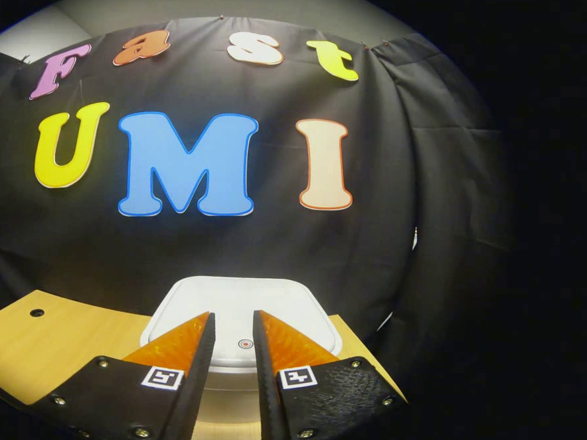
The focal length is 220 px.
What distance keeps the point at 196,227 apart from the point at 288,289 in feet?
0.98

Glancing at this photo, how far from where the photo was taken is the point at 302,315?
246mm

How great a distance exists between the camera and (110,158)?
1.186ft

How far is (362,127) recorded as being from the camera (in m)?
0.61

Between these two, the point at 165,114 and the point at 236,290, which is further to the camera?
the point at 165,114

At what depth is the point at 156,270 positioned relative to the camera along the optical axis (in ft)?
1.48

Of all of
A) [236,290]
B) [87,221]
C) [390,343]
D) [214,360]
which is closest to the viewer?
[214,360]

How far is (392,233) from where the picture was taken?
66.3 cm

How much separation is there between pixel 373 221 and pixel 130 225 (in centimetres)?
69.7

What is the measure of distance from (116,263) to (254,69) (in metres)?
0.76

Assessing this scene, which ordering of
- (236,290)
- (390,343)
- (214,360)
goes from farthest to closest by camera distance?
(390,343) > (236,290) > (214,360)

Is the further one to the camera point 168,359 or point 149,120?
point 149,120

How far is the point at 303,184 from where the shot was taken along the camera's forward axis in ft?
1.83

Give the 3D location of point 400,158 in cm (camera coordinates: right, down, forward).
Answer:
(39.3, -23.7, 65.5)

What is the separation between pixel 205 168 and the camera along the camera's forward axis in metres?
0.46

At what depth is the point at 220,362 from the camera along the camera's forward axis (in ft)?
0.45

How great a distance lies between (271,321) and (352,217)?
0.54 meters

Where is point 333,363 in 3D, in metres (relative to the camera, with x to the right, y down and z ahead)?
(0.023, 0.069, 0.071)

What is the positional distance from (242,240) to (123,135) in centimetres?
45.2

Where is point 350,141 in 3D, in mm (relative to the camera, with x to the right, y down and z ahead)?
(190, -269, 596)

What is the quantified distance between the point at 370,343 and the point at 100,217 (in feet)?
3.50

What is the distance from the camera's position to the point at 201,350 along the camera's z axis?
0.08 metres
